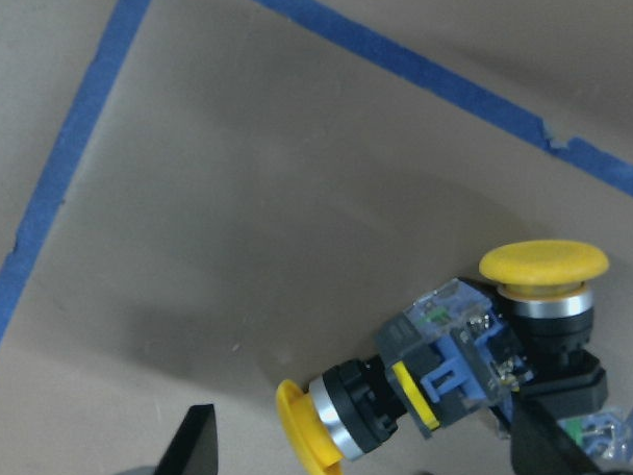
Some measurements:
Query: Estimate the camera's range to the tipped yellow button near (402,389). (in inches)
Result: 5.8 inches
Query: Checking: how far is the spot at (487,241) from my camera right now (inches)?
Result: 7.1 inches
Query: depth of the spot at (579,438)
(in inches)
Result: 6.2 inches
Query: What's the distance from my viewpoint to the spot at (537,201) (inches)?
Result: 7.0 inches
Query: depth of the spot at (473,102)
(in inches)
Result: 6.8 inches
